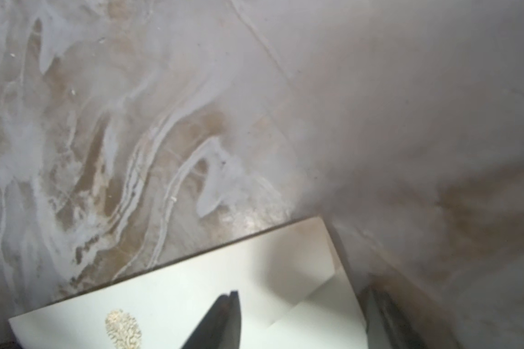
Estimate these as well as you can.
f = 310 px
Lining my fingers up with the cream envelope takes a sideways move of 8.8 cm to the left.
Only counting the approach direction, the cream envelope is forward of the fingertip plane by 2.7 cm.
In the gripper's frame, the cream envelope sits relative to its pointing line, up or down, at 5.4 cm down.
